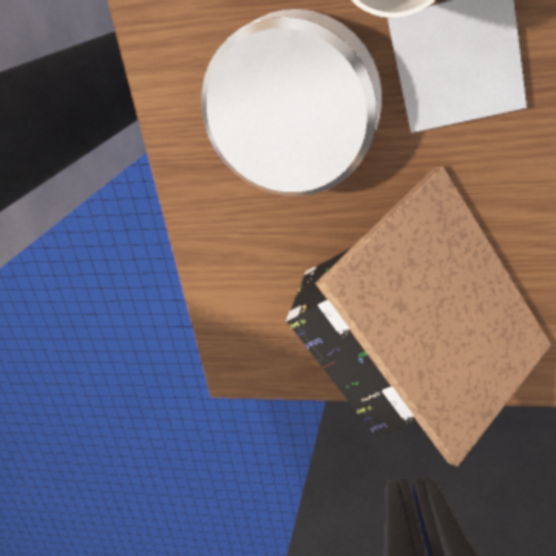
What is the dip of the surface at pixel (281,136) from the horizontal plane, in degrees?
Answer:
About 0 deg
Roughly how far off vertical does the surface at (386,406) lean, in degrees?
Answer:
About 90 deg
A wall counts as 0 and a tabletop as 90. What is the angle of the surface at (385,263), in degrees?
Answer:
About 41 deg
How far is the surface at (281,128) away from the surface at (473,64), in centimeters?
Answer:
About 9.5 centimetres
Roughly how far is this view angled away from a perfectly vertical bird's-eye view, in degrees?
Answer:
About 33 deg
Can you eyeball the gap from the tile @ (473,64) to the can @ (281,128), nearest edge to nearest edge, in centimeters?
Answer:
About 1.0 centimetres
